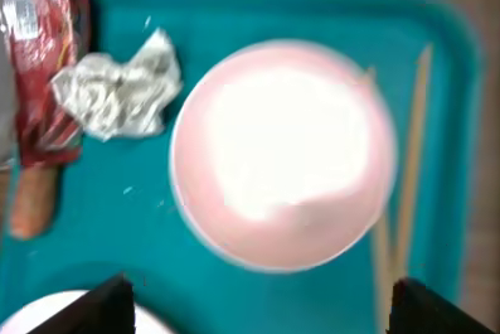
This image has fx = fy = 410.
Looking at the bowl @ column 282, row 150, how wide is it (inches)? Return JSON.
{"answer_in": 4.7}
